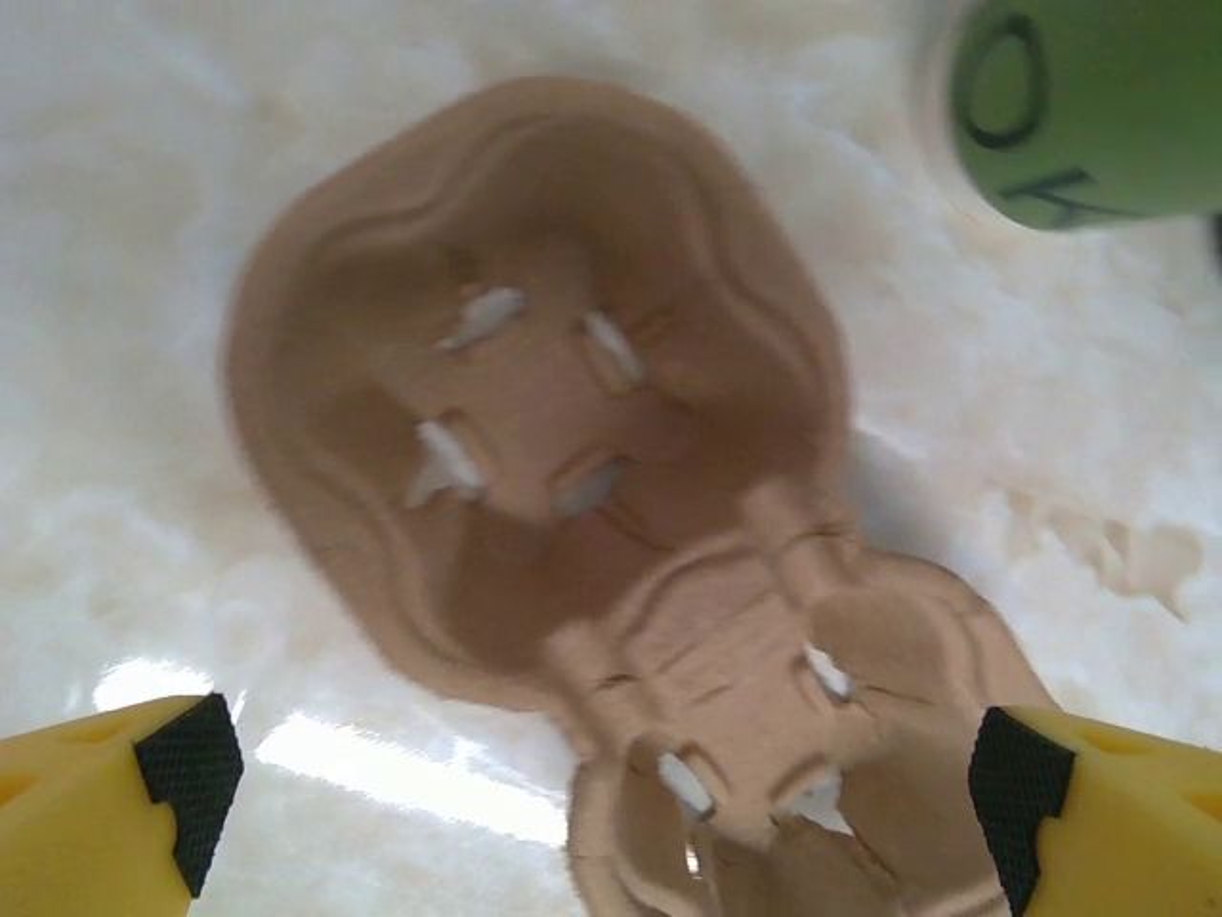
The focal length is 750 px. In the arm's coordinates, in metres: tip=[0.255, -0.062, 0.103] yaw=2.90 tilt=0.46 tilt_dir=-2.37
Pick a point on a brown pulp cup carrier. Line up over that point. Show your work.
Brown pulp cup carrier: pixel (541, 400)
Spot straight below the gripper: (525, 612)
Offset right in the image ≈ 0.008 m
Offset up in the image ≈ 0.043 m
Image right, in the arm's axes = (cos(yaw), sin(yaw)) = (cos(2.90), sin(2.90)) = (-0.971, 0.239)
Image up, in the arm's axes = (-sin(yaw), cos(yaw)) = (-0.239, -0.971)
Move = offset right · image right + offset up · image up = 0.008 · (-0.971, 0.239) + 0.043 · (-0.239, -0.971) = (-0.018, -0.040) m
New position = tip + move = (0.255, -0.062) + (-0.018, -0.040) = (0.237, -0.102) m
Length of the move = √((-0.018)² + (-0.040)²) = 0.044 m
Already lined up (within 0.02 m)? 0.044 ≥ 0.02, so no
